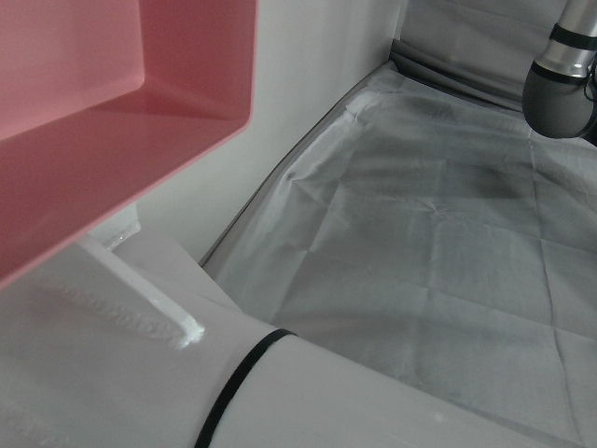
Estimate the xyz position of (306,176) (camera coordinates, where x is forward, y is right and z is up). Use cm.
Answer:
(76.4, 1.1, 8.4)

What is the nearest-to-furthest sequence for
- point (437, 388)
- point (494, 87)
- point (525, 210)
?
point (437, 388) → point (525, 210) → point (494, 87)

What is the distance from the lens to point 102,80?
312mm

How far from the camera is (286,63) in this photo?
0.629 metres

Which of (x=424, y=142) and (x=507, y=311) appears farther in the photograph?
(x=424, y=142)

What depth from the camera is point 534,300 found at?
61.7 cm

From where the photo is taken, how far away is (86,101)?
1.009ft

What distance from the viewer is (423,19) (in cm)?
114.5

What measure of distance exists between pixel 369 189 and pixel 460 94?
1.905 feet

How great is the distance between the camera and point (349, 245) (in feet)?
2.150

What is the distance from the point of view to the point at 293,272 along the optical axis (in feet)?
2.033

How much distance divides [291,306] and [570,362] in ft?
1.169

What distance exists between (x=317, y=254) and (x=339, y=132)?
0.332 meters

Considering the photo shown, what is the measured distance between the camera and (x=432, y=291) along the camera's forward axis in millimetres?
605

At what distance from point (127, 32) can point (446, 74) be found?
1.064 meters

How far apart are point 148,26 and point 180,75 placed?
0.040 metres

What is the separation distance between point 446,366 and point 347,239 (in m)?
0.234

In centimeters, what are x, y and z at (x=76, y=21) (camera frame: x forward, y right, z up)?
(27.8, -14.5, 13.1)

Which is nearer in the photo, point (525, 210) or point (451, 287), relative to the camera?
point (451, 287)

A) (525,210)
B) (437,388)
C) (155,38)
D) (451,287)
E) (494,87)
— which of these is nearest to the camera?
(155,38)

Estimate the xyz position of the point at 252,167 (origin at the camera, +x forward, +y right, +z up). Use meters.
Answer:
(0.649, -0.072, 0.085)

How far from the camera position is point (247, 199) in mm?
672

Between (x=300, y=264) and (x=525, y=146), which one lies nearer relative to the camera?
(x=300, y=264)
